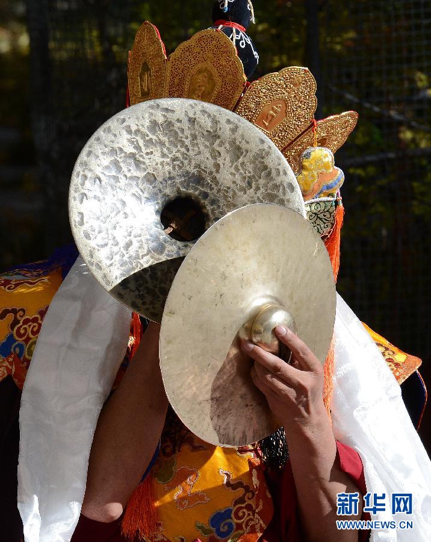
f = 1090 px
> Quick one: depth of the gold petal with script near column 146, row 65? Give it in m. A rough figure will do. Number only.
1.50
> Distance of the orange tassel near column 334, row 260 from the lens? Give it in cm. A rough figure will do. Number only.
164
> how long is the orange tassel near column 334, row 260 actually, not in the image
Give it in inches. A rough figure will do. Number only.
13
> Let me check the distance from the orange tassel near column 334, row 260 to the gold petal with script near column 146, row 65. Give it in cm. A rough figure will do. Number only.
41
